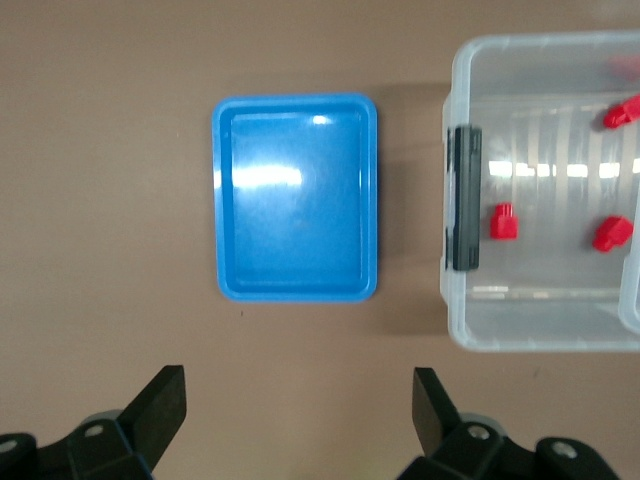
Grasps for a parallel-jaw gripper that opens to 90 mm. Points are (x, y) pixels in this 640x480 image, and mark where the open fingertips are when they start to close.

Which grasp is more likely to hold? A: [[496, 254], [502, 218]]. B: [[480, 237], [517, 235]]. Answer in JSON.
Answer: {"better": "B", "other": "finger_hits_object"}

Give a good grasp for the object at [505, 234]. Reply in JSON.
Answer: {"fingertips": [[498, 201], [506, 240]]}

